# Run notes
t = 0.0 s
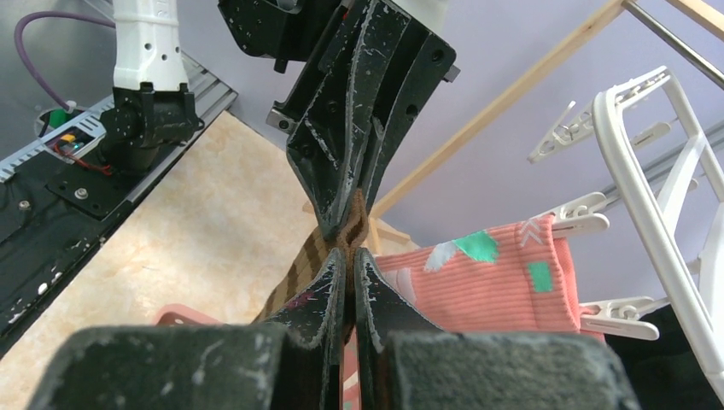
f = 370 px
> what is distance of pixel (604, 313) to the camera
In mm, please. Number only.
252
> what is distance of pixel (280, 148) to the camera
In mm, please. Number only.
804
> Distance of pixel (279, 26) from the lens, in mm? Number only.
276
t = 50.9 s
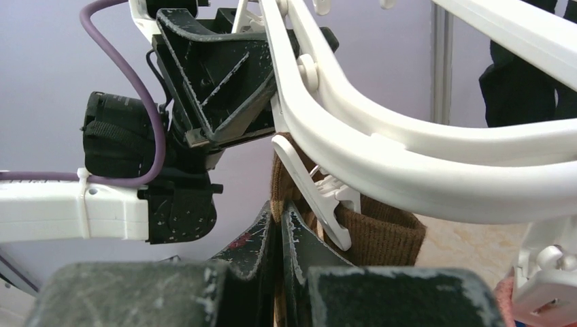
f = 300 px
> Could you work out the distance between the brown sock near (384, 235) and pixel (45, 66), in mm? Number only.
583
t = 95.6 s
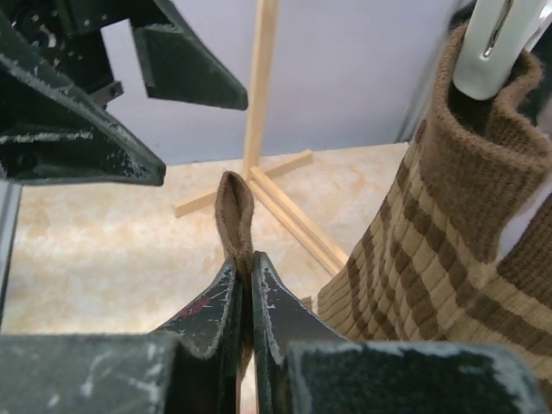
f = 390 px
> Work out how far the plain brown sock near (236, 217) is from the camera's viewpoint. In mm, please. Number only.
141
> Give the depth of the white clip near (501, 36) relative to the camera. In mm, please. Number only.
107
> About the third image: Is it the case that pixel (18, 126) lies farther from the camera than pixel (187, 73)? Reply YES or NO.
NO.
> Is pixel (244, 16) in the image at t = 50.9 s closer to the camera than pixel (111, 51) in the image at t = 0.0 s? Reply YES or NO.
YES.
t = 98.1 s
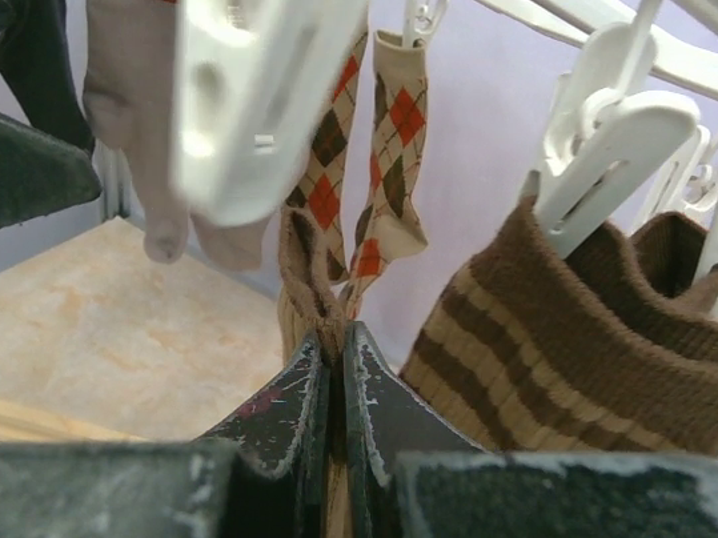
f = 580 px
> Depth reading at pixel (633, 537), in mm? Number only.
31
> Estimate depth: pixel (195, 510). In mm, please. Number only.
31
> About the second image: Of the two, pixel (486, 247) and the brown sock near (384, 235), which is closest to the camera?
brown sock near (384, 235)
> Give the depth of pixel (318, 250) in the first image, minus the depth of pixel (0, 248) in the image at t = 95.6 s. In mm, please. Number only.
-323
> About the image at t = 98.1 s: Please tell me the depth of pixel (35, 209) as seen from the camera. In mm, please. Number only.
155
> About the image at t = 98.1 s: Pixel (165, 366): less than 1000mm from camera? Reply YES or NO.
YES.
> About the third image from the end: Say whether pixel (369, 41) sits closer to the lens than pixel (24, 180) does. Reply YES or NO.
NO.
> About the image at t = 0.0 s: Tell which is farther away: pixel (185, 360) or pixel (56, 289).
pixel (56, 289)
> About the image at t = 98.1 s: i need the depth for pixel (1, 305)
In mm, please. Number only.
613
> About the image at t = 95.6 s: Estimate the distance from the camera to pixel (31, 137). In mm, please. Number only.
173
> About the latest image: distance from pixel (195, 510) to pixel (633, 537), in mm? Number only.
24
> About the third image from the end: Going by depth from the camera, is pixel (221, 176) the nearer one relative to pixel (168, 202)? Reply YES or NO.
NO.
